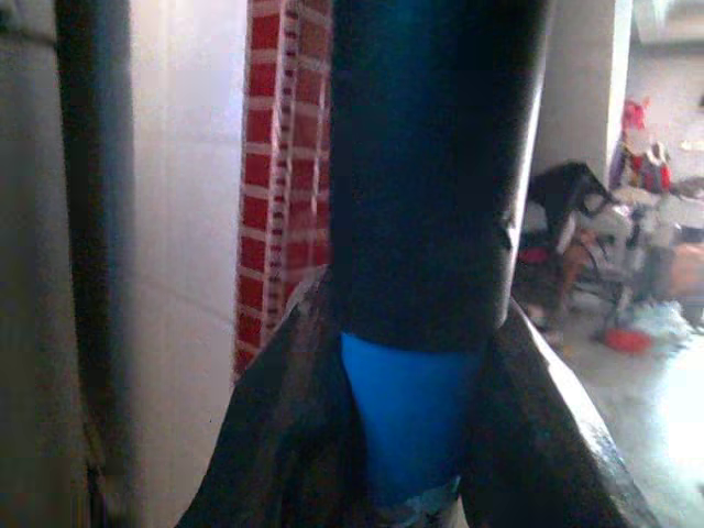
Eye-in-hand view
Q1. i need the depth for the surface at (289, 245)
Tell me briefly.
A1. Its depth is about 55.1 centimeters.

Q2. i need the depth for the blue shaft seen at (405, 411)
Tell me briefly.
A2. Its depth is about 6.2 centimeters.

Q3. i need the depth for the surface at (204, 120)
Tell me briefly.
A3. Its depth is about 59.8 centimeters.

Q4. i need the depth for the surface at (160, 387)
Tell me briefly.
A4. Its depth is about 77.8 centimeters.

Q5. i need the depth for the surface at (177, 270)
Tell me briefly.
A5. Its depth is about 69.2 centimeters.

